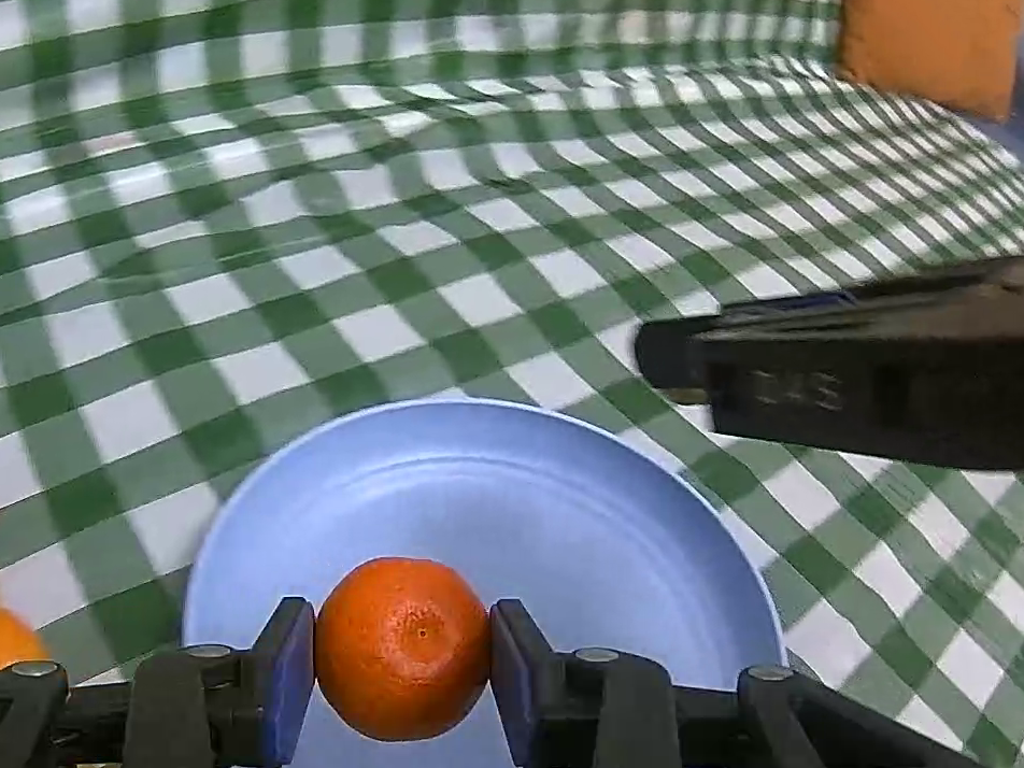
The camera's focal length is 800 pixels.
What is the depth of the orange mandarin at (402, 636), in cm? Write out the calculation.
Physical span ~ 3.3 cm
Endpoints: (402, 557), (402, 741)
Span in the image = 741 - 557 = 184 px
Distance from the camera = focal length * physical span / span in the image = 800 * 3.3 / 184 = 14.3 cm
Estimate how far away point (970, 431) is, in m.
0.095
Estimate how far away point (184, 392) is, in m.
0.336
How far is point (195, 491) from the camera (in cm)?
30.3
